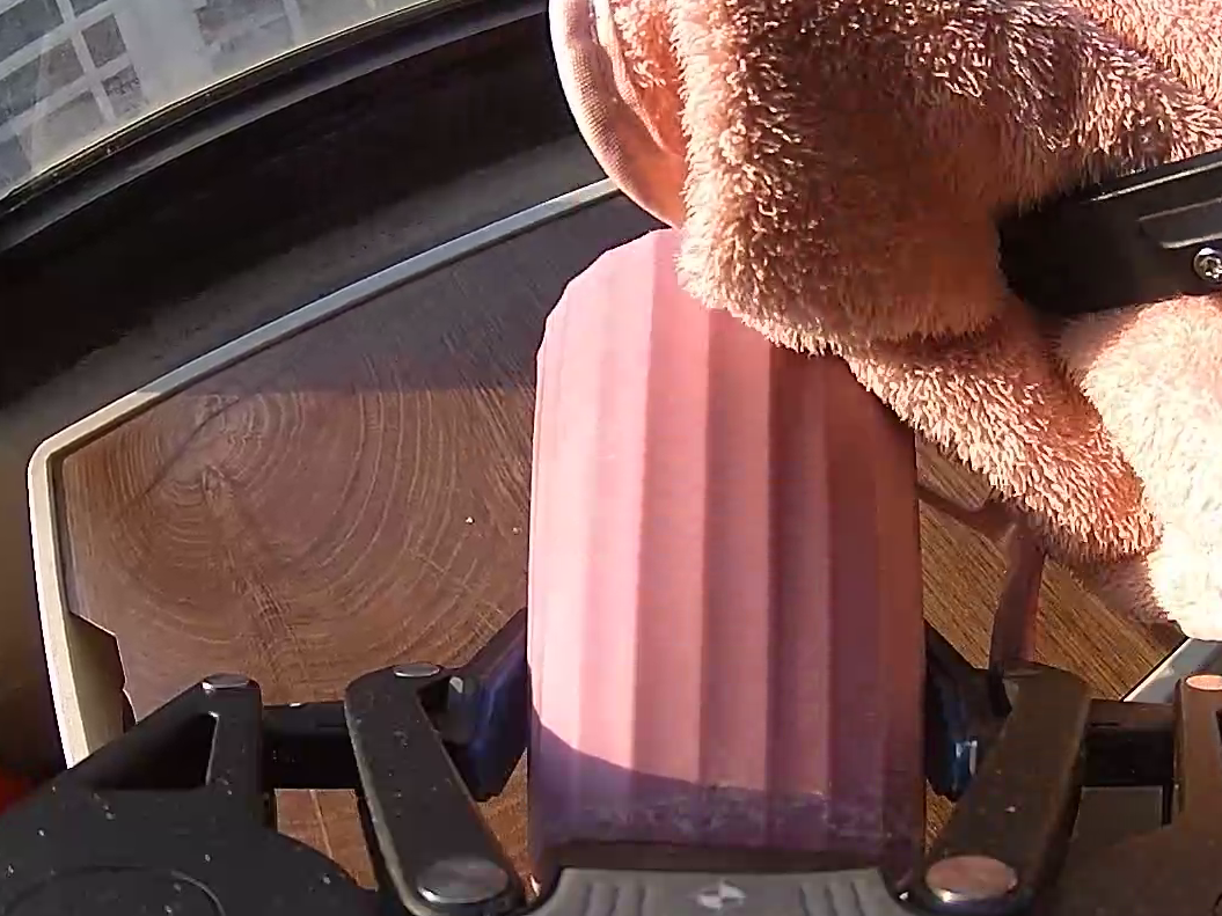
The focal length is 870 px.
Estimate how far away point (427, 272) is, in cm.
30.4
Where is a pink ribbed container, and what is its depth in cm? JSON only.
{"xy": [724, 532], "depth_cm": 10.3}
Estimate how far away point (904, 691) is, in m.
0.10
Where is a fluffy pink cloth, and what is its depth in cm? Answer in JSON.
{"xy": [833, 71], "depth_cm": 9.2}
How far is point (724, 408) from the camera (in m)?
0.11
